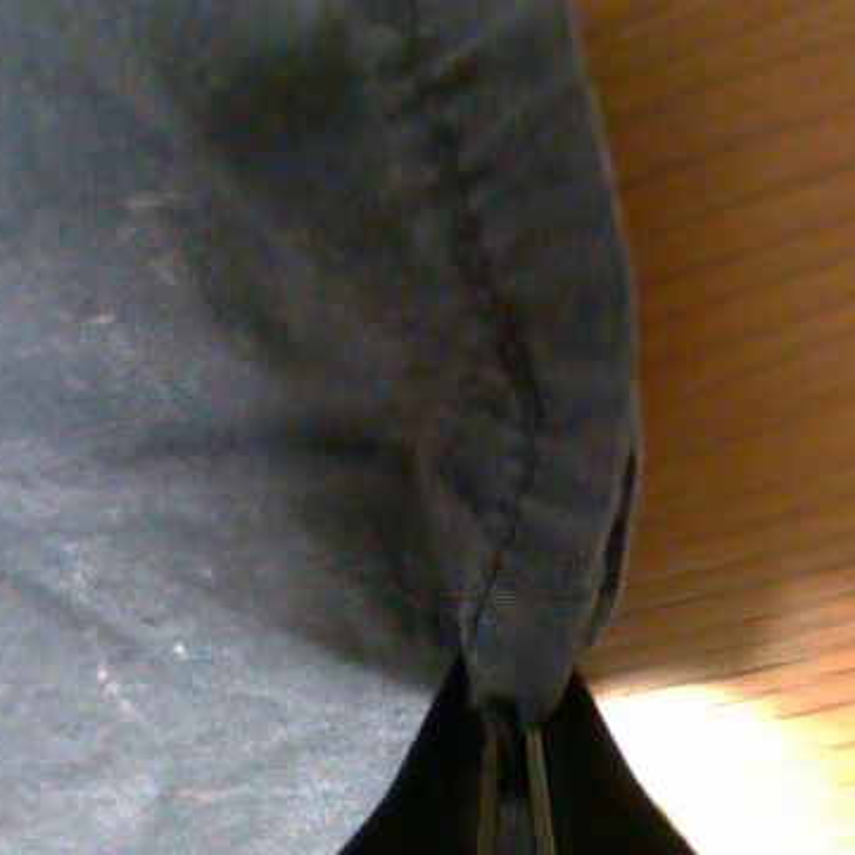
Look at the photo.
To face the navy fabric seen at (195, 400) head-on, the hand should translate 3.6 cm left and 3.7 cm up.
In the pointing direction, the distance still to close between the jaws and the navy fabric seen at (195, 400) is 1.0 cm.
